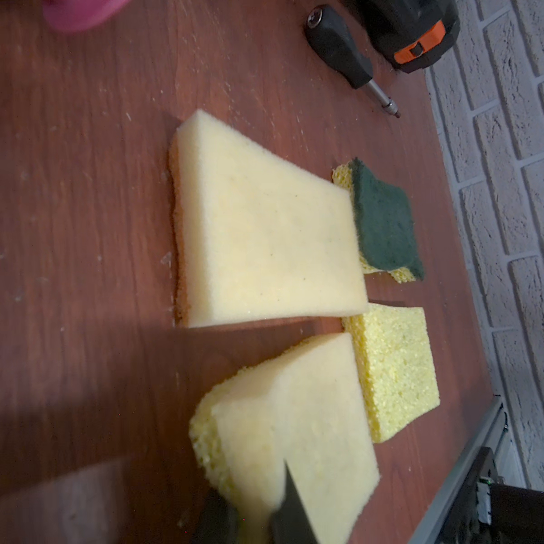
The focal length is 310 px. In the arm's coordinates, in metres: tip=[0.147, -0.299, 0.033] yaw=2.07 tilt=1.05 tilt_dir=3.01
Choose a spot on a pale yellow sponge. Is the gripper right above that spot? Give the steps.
Pale yellow sponge: at (389, 331)
Spot straight below the gripper: (209, 444)
Offset right in the image ≈ 0.134 m
Offset up in the image ≈ 0.051 m
Image right, in the arm's axes = (cos(yaw), sin(yaw)) = (cos(2.07), sin(2.07)) = (-0.479, 0.878)
Image up, in the arm's axes = (-sin(yaw), cos(yaw)) = (-0.878, -0.479)
Move = offset right × image right + offset up × image up = 0.134 × (-0.479, 0.878) + 0.051 × (-0.878, -0.479) = (-0.109, 0.093) m
Goal = tip + move = (0.147, -0.299) + (-0.109, 0.093) = (0.038, -0.206) m
Length of the move = √((-0.109)² + 0.093²) = 0.143 m
Lined up (within 0.02 m)? 0.143 ≥ 0.02, so no
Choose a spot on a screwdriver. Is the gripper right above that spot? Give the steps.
Screwdriver: at (326, 31)
Spot straight below the gripper: (209, 444)
Offset right in the image ≈ 0.079 m
Offset up in the image ≈ 0.254 m
Image right, in the arm's axes = (cos(yaw), sin(yaw)) = (cos(2.07), sin(2.07)) = (-0.479, 0.878)
Image up, in the arm's axes = (-sin(yaw), cos(yaw)) = (-0.878, -0.479)
Move = offset right × image right + offset up × image up = 0.079 × (-0.479, 0.878) + 0.254 × (-0.878, -0.479) = (-0.261, -0.052) m
Goal = tip + move = (0.147, -0.299) + (-0.261, -0.052) = (-0.114, -0.351) m
Length of the move = √((-0.261)² + (-0.052)²) = 0.266 m
Lined up (within 0.02 m)? 0.266 ≥ 0.02, so no
